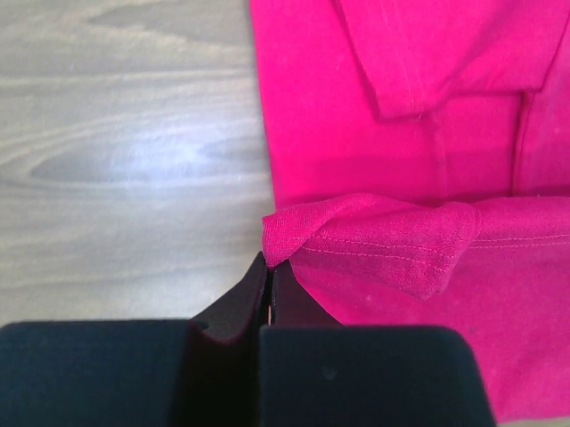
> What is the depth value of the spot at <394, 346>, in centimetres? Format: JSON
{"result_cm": 3.2}
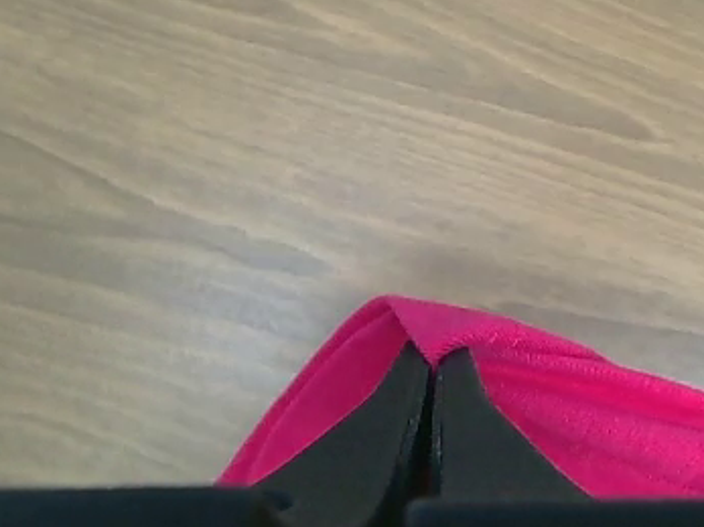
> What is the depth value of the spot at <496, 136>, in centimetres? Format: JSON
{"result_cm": 25.3}
